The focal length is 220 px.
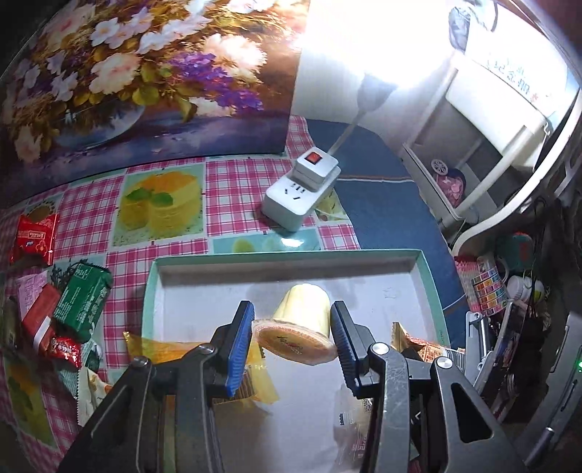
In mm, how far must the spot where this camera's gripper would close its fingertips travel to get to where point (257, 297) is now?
77

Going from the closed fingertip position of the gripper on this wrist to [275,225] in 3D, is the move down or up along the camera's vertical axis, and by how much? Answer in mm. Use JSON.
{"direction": "up", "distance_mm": 61}

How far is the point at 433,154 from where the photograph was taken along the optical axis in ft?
1.510

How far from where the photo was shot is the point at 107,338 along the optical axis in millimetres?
148

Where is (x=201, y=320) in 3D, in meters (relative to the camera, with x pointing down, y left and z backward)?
(0.062, 0.079, -0.180)

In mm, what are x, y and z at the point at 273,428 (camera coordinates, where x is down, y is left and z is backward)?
(153, 14, -146)

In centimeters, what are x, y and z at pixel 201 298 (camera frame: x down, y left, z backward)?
(4.4, 8.1, -18.9)

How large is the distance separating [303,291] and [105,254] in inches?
8.65

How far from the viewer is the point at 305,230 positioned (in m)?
0.249

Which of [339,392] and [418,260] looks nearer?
[339,392]

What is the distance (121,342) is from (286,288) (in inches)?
6.78

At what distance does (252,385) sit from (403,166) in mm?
430

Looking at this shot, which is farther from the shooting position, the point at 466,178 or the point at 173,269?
the point at 466,178

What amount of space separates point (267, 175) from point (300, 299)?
209 millimetres

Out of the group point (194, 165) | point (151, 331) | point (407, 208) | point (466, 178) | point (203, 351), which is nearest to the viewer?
point (203, 351)

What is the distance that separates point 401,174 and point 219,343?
1.314 feet

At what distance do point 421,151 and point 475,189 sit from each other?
0.216 meters

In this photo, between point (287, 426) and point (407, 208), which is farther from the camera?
point (407, 208)

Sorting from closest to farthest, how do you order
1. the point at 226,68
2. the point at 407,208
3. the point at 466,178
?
the point at 226,68, the point at 407,208, the point at 466,178

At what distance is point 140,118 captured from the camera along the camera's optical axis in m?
0.202

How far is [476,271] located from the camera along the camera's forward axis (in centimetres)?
30.7

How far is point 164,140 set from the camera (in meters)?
0.238

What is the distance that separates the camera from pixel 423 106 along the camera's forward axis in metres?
0.365

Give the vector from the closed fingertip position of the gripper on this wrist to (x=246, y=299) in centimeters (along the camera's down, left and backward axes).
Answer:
(1.0, 4.0, -6.8)

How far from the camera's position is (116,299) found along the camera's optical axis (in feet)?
0.550

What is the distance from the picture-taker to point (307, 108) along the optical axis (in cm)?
36.6

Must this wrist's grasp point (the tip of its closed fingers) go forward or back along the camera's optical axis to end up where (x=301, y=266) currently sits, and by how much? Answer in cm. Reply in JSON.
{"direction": "forward", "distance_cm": 8.6}
